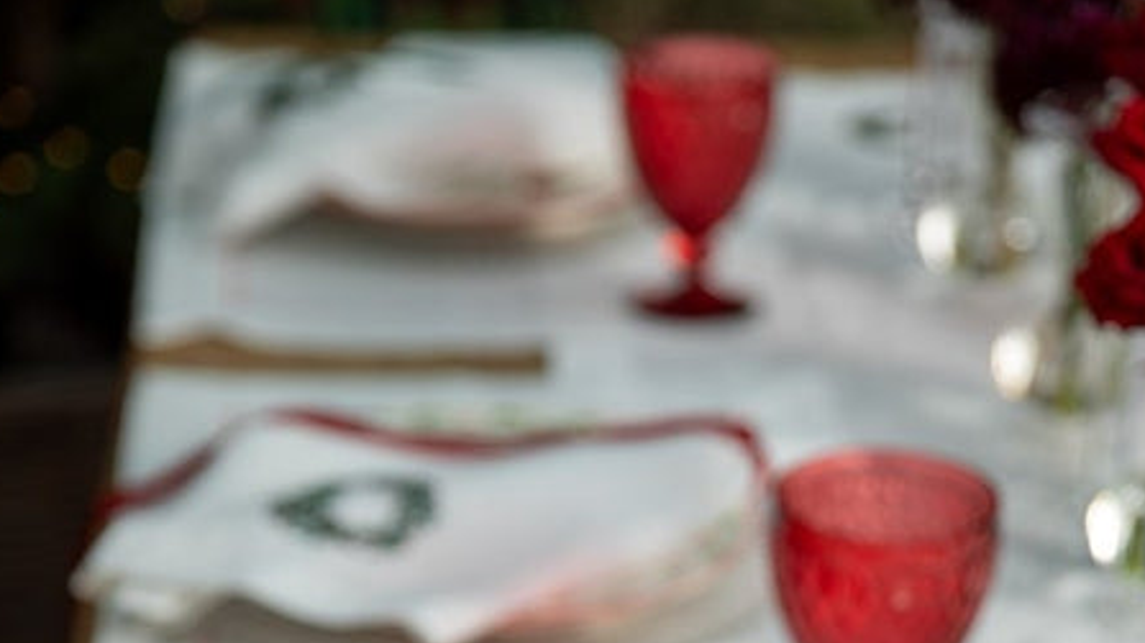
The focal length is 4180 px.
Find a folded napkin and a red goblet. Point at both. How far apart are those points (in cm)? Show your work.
Folded napkin: pixel (431, 526), depth ≈ 193.9 cm
Red goblet: pixel (877, 613), depth ≈ 176.7 cm
Difference in the image plane ≈ 20.3 cm
Depth difference = 193.9 - 176.7 = 17.2 cm
Straight-line distance = √(difference in the image plane² + depth difference²) = √(20.3² + 17.2²) = 26.6 cm
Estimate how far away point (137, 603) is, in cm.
191.7
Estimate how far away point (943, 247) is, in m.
2.437
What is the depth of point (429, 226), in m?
2.477
